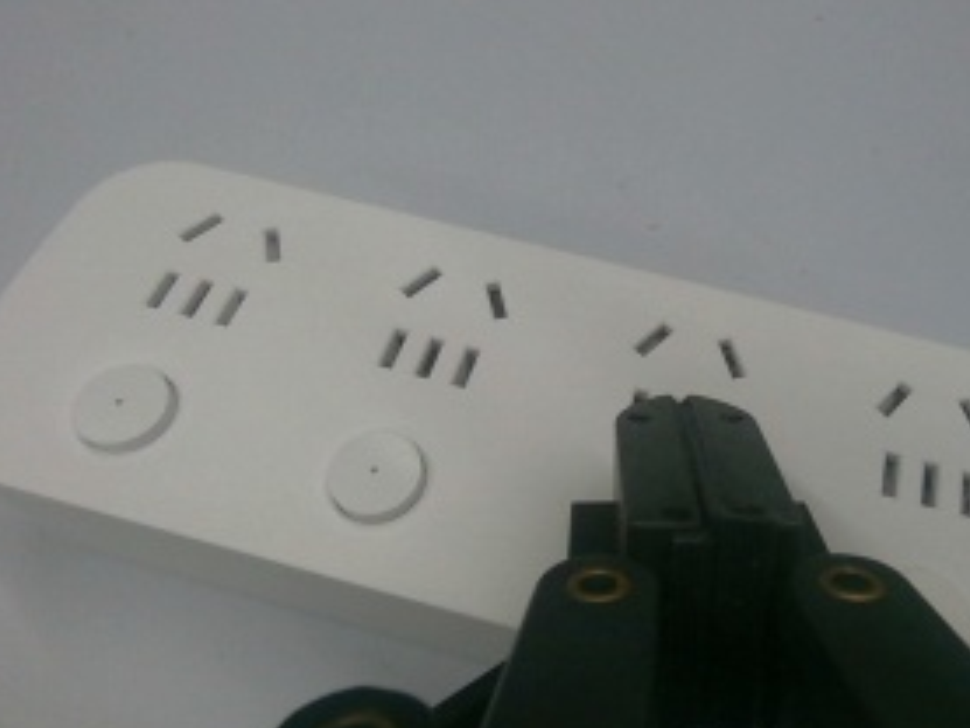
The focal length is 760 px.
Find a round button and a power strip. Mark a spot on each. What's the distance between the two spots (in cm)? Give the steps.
Round button: at (379, 474), depth ≈ 11.4 cm
Power strip: at (285, 379), depth ≈ 12.2 cm
Difference in the image plane ≈ 2.3 cm
Depth difference = 12.2 - 11.4 = 0.8 cm
Straight-line distance = sqrt(difference in the image plane^2 + depth difference^2) = sqrt(2.3^2 + 0.8^2) = 2.4 cm
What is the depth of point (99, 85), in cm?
19.4
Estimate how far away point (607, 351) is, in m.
0.13
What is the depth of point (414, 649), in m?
0.13
